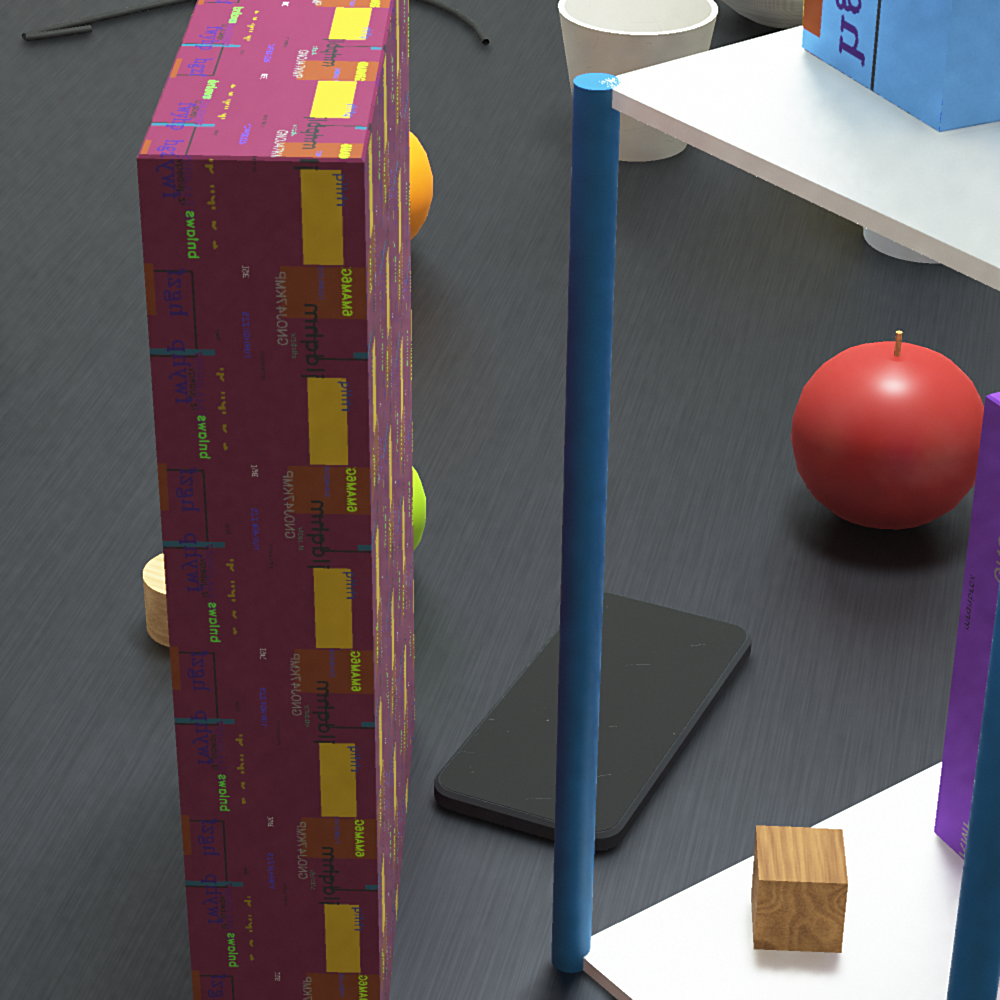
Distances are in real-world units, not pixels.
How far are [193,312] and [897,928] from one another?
32.8 centimetres

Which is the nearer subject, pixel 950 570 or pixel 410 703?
pixel 410 703

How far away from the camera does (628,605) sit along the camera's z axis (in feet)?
3.177

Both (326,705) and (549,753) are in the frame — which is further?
(549,753)

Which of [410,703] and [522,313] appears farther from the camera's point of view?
[522,313]

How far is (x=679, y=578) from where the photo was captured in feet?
3.284

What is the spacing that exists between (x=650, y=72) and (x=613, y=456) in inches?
17.11

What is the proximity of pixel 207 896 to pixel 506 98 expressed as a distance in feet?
2.643

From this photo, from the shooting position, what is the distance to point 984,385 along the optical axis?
114.6 cm

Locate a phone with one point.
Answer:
(637, 721)

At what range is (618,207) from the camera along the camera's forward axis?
131.5 cm

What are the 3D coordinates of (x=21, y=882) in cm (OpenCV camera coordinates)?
(-15.7, 12.6, 83.4)

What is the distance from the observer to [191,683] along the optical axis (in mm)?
685

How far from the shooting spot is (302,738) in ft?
2.276

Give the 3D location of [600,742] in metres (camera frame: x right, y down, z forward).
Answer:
(0.035, 0.085, 0.891)

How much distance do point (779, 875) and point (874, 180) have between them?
0.269 m

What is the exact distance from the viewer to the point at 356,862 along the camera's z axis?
0.715 metres

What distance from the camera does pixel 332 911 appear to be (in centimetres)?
72.4
